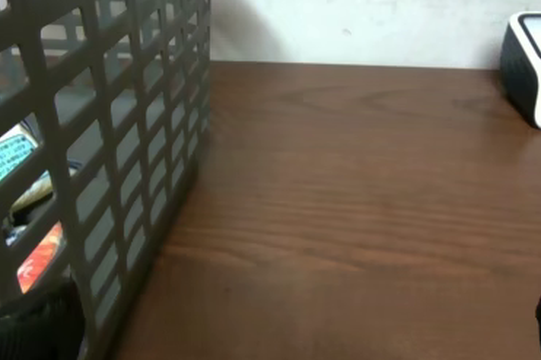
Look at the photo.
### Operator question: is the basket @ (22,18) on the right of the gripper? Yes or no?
No

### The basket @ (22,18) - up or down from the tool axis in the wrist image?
up

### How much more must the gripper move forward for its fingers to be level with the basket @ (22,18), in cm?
7

